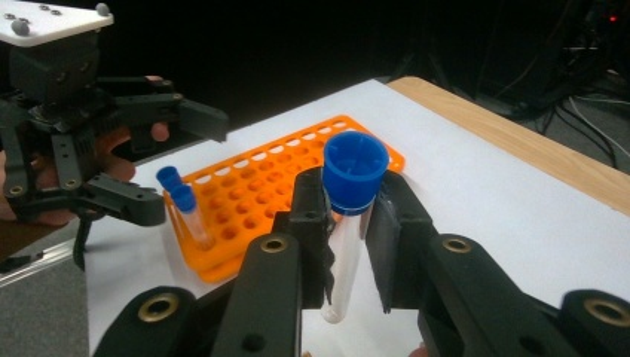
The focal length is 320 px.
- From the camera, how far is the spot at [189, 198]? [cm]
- That's 23.9 centimetres.
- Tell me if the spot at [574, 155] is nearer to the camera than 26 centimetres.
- no
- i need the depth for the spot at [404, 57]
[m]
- 1.517 metres or so.
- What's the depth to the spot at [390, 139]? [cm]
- The depth is 46.1 centimetres.
